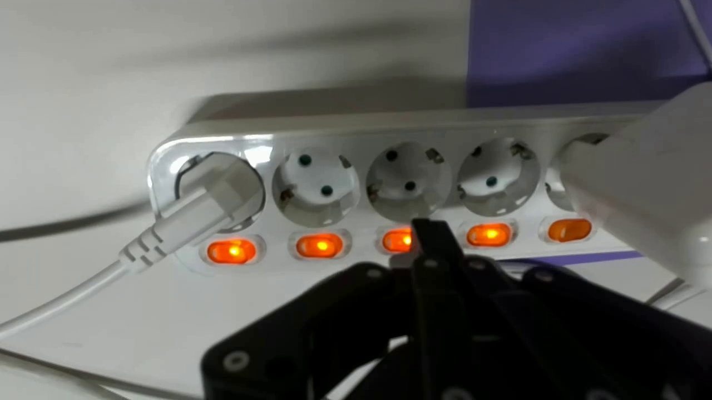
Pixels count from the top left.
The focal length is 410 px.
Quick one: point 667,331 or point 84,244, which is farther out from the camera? point 84,244
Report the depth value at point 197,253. 0.195 m
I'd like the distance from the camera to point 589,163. 0.173 m
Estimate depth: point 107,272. 0.169 m
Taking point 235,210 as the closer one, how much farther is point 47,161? 0.037 m
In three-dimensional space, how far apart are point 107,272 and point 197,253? 0.038 m
